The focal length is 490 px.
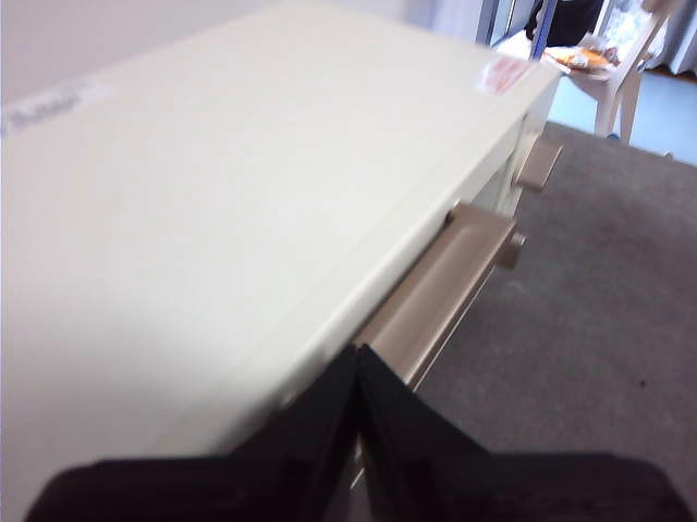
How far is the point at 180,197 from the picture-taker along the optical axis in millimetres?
189

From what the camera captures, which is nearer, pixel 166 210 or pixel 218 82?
pixel 166 210

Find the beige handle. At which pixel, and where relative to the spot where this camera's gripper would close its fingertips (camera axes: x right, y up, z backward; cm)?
[438,295], offset (2.9, 1.7, -5.7)

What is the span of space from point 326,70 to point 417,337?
0.577 ft

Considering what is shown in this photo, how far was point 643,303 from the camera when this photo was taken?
43.9 centimetres

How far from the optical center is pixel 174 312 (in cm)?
15.0

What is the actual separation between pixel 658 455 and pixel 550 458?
35.4cm

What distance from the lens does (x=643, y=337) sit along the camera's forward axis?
0.412m

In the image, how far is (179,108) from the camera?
9.37 inches

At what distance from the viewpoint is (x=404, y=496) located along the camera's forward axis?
0.070m

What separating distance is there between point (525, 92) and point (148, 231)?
206mm

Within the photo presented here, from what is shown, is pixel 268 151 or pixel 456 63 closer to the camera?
pixel 268 151

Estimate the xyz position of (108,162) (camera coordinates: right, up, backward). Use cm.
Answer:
(-10.2, 4.1, -20.3)

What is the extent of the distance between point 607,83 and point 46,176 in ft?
5.677

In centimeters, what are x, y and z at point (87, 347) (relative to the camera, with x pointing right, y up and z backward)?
(-7.6, -2.4, -14.0)

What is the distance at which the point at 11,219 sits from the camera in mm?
176

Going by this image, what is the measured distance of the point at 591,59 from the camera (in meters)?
1.581

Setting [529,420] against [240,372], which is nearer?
[240,372]
